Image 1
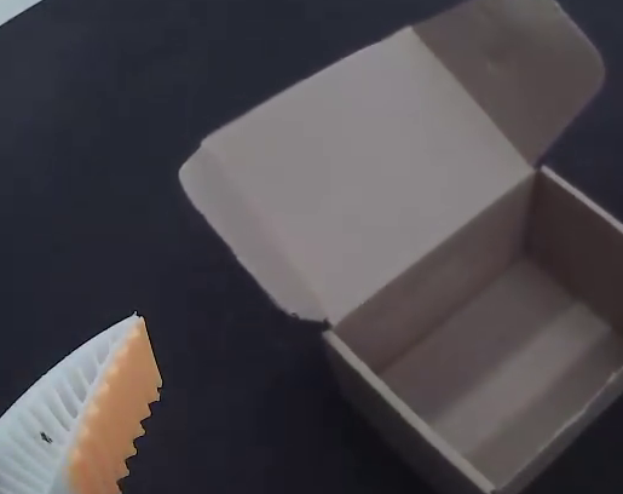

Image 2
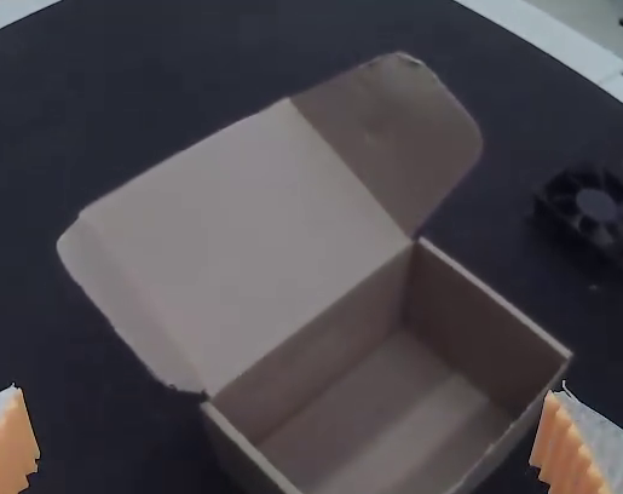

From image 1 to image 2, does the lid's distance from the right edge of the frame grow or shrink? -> Grow.
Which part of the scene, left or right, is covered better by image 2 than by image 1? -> Right.
